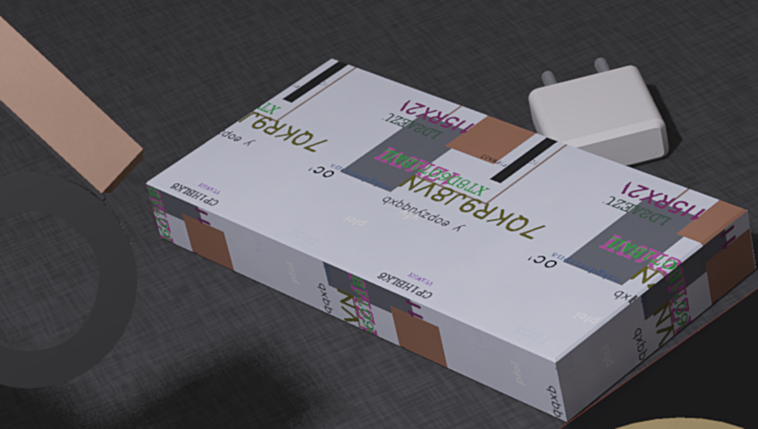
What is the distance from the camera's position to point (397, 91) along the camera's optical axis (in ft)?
3.116

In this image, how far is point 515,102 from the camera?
3.199 ft

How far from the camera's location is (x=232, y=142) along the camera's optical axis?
37.11 inches

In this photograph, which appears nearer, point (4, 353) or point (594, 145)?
point (4, 353)

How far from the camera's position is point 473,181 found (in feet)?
2.934

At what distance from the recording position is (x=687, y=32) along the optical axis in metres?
0.992

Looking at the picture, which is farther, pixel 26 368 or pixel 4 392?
pixel 4 392

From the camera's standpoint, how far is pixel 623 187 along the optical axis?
0.875 metres

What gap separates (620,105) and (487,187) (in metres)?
0.067

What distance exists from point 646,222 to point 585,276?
3.1 centimetres

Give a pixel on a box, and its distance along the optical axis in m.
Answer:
(456,234), 0.871 m

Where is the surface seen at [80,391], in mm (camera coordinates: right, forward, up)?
(-95, 882, -56)

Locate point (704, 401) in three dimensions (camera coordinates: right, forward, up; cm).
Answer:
(9.4, 80.4, -5.4)

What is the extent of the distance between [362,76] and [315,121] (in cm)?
2.9

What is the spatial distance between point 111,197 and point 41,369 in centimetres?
34.1

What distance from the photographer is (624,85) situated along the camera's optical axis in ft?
3.085

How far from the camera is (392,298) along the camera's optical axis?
2.808 ft

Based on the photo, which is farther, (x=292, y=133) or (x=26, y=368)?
(x=292, y=133)
